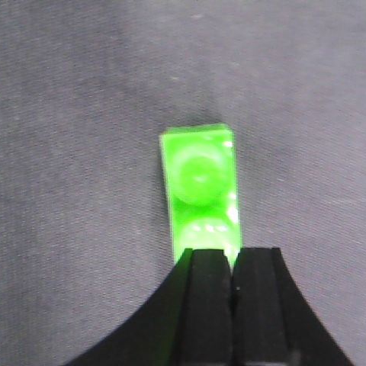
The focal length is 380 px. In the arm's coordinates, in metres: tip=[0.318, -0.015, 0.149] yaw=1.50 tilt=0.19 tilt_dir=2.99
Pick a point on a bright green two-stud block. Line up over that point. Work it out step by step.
Bright green two-stud block: pixel (199, 183)
Where the gripper would land: (218, 192)
Gap right in the picture ~ -0.009 m
Gap up in the picture ~ 0.013 m
Picture right, in the arm's axes = (cos(yaw), sin(yaw)) = (cos(1.50), sin(1.50)) = (0.071, 0.997)
Picture up, in the arm's axes = (-sin(yaw), cos(yaw)) = (-0.997, 0.071)
Move = gap right * picture right + gap up * picture up = -0.009 * (0.071, 0.997) + 0.013 * (-0.997, 0.071) = (-0.014, -0.008) m
Target = tip + move = (0.318, -0.015) + (-0.014, -0.008) = (0.304, -0.023) m
Distance to move = sqrt((-0.014)**2 + (-0.008)**2) = 0.016 m
Lined up to begin with (within 0.02 m)? 0.016 < 0.02, so yes
